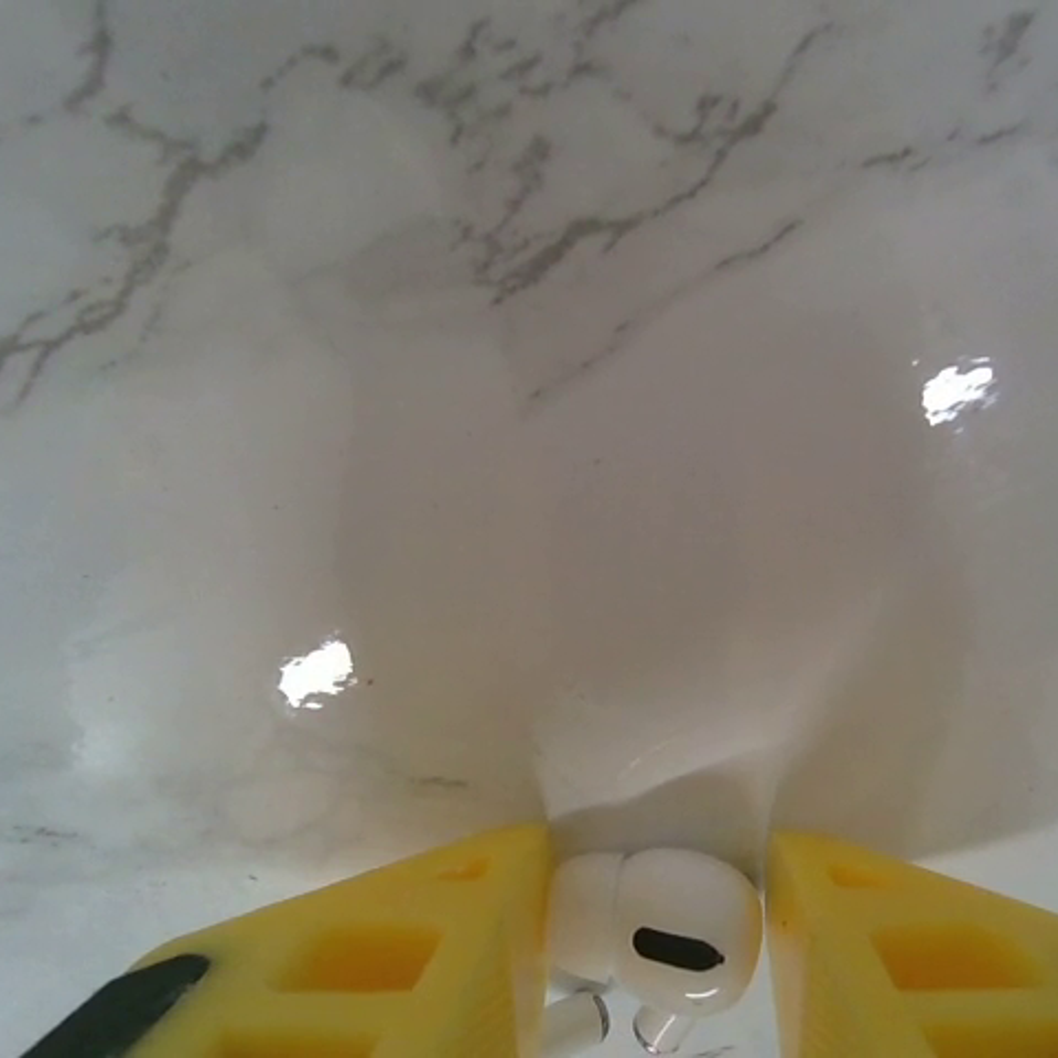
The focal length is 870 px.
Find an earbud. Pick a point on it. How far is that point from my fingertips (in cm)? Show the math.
Where the fingertips would meet: at (660, 866), depth: about 9.3 cm
Earbud: at (664, 920), depth: about 8.7 cm
Forward = object depth - fingertip depth = 8.7 - 9.3 = -0.6 cm
Right of the fingertips: about 0.0 cm
Down from the fingertips: about 0.3 cm
Total distance = sqrt(forward^2 + right^2 + down^2) = sqrt((-0.6)^2 + 0.0^2 + 0.3^2) = 0.7 cm
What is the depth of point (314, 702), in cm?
8.1
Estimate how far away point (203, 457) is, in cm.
6.8
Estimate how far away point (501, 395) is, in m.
0.066
